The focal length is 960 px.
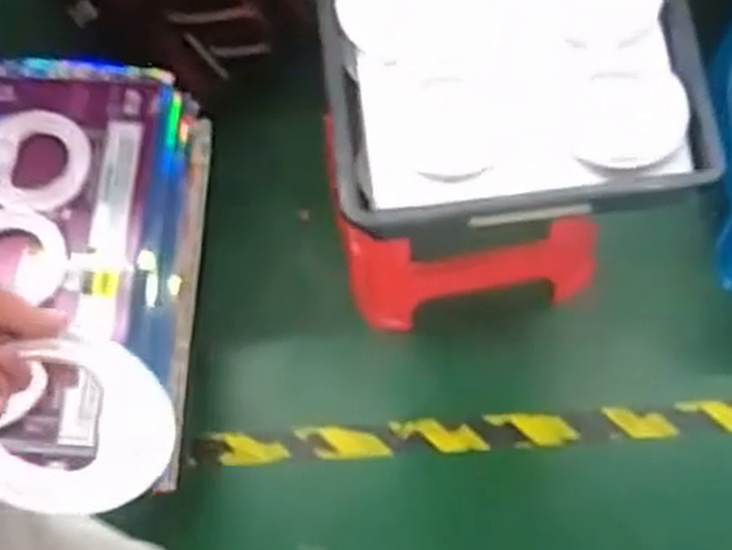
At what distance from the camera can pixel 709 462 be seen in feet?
4.35

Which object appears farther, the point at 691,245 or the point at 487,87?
the point at 691,245

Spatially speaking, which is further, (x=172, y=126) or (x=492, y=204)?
(x=172, y=126)

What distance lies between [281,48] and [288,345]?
18.94 inches

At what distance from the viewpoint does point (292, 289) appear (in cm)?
150.8

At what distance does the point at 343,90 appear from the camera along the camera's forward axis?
3.336 feet

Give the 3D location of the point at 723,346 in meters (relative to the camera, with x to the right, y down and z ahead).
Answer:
(0.528, 0.106, 1.382)

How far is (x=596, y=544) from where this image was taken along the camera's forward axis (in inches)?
52.84

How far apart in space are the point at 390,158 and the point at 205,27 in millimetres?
841

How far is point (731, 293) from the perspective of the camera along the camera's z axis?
4.657 feet

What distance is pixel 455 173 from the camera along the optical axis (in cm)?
94.1

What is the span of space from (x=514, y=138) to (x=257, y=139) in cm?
62.7

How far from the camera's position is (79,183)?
4.086 feet

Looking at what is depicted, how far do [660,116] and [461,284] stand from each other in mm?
454

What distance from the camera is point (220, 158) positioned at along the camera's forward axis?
151.4cm

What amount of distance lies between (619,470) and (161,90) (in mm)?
827

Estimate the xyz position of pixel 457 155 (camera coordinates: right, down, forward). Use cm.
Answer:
(9.2, -11.4, 95.5)

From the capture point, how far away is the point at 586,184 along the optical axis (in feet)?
2.99

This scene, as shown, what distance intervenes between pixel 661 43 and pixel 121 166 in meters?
0.68

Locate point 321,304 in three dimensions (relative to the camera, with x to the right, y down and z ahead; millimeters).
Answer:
(-65, 48, 1495)
